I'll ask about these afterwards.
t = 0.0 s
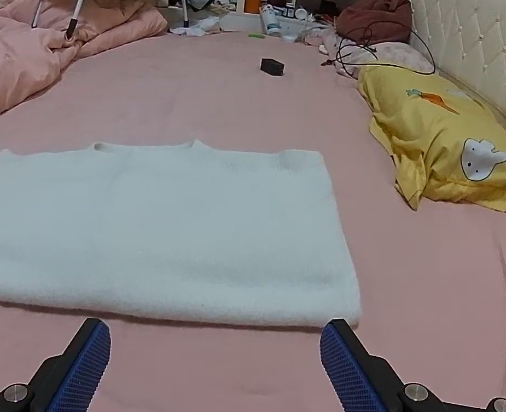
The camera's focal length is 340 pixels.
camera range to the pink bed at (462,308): 33 cm
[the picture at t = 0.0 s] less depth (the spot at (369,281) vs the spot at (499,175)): the spot at (369,281)
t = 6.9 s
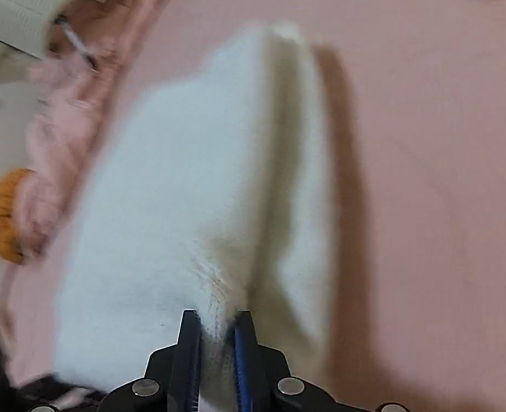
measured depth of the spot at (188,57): 54 cm
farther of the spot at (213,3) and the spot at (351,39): the spot at (213,3)
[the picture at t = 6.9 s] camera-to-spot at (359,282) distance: 17 cm
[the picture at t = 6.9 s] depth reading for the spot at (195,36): 57 cm
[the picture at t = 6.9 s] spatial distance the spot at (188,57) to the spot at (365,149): 44 cm
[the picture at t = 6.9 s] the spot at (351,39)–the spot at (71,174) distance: 70 cm
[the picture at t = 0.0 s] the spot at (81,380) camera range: 8 cm
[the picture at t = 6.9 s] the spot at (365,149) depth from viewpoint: 20 cm
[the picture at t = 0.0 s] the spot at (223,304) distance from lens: 29 cm
